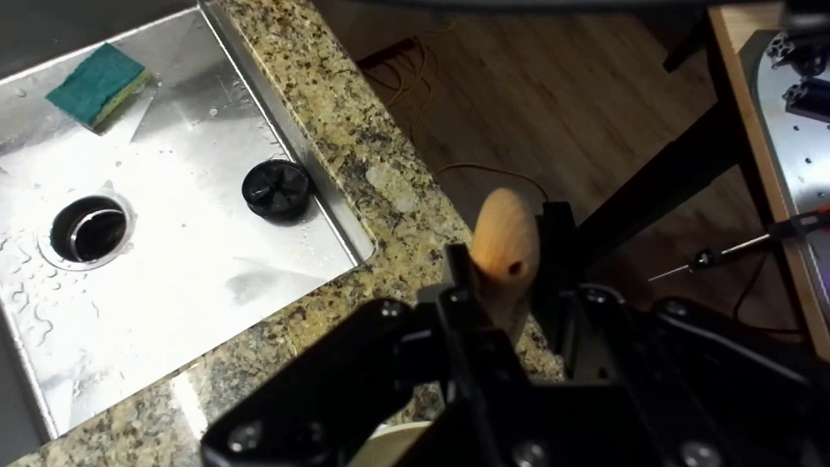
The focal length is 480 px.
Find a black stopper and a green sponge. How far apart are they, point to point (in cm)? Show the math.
Black stopper: pixel (275, 189), depth ≈ 61.5 cm
Green sponge: pixel (100, 85), depth ≈ 64.4 cm
Gap across the image ≈ 28.6 cm
Depth gap = 64.4 − 61.5 = 2.9 cm
Total distance = √(gap across the image² + depth gap²) = √(28.6² + 2.9²) = 28.7 cm
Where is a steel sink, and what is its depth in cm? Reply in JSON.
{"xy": [182, 260], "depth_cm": 60.3}
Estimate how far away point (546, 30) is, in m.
1.669
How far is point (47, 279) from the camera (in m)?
0.577
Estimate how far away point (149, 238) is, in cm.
60.9
